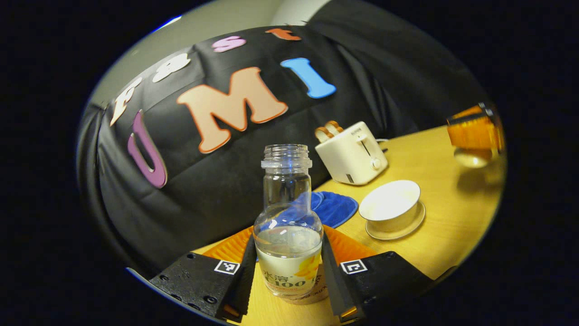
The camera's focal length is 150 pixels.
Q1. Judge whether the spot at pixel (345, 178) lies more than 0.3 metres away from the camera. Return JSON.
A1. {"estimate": true}

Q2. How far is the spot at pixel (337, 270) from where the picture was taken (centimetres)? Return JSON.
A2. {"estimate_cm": 6.2}

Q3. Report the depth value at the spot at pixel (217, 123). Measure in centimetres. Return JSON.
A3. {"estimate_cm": 45.9}

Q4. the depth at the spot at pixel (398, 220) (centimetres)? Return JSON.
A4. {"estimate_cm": 13.3}

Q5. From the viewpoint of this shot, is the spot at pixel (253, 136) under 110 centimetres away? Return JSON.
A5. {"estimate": true}

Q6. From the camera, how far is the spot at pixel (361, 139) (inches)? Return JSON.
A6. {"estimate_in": 13.2}

